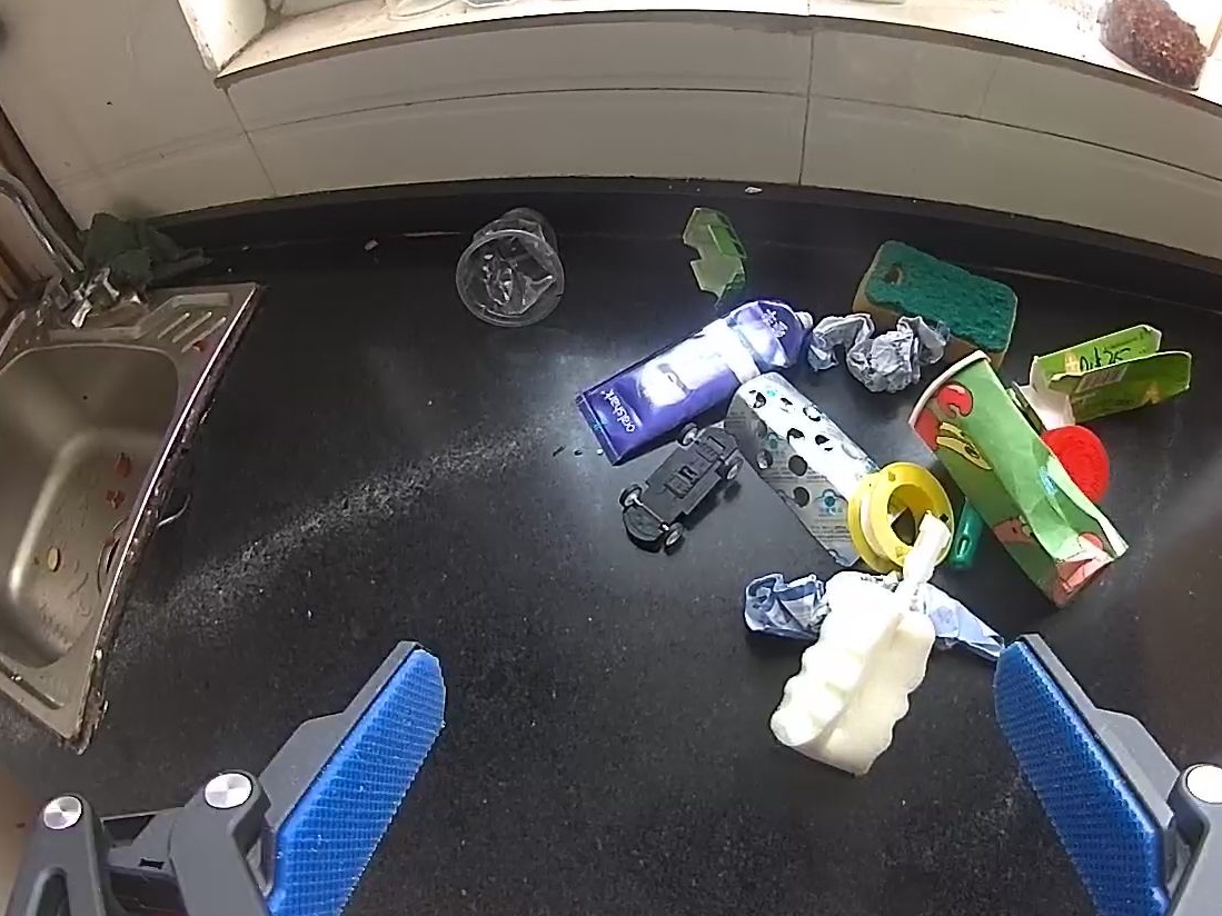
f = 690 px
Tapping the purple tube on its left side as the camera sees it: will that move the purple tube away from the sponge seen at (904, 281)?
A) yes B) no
B
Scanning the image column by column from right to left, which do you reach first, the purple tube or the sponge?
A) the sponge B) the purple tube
A
